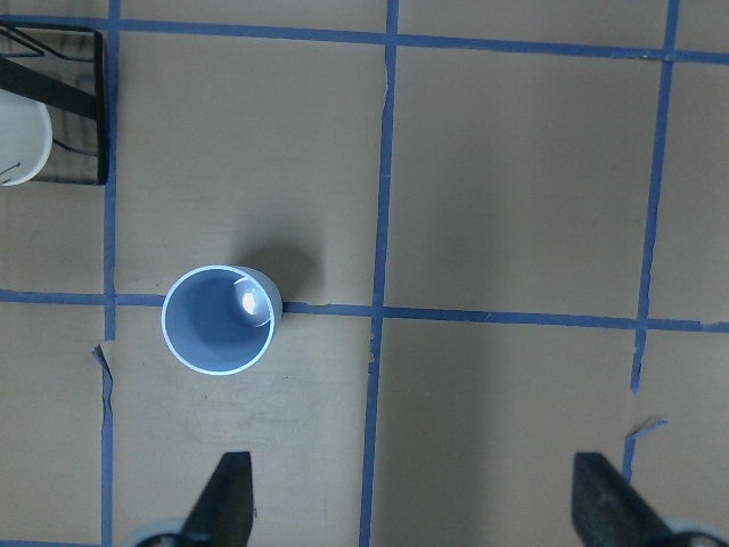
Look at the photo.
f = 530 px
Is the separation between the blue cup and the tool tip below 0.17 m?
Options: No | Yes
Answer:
No
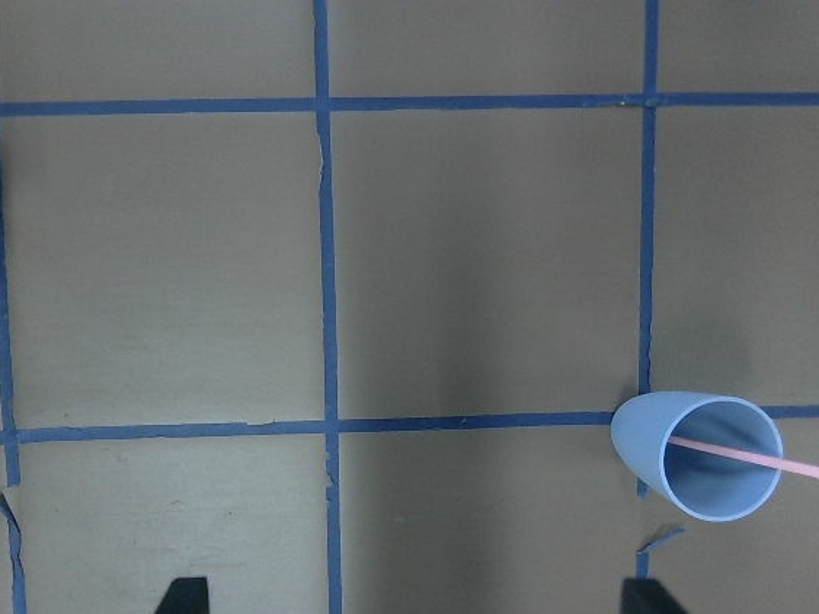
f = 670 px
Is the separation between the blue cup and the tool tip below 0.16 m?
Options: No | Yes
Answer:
No
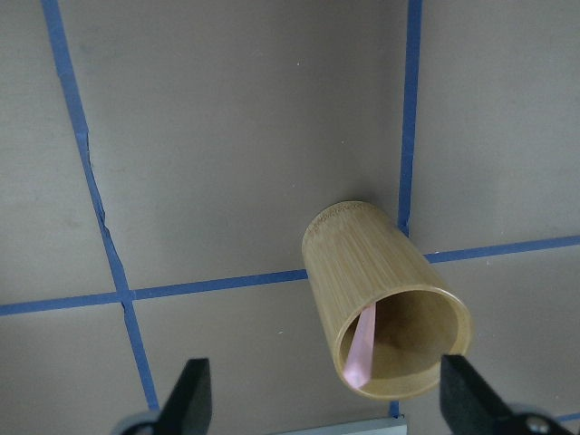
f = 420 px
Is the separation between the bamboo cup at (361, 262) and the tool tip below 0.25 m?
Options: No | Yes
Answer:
Yes
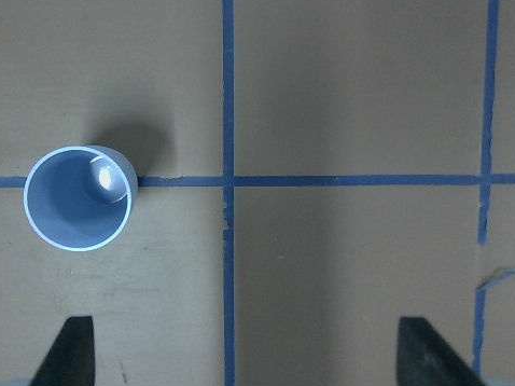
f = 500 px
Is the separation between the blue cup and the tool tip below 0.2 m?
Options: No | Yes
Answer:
No
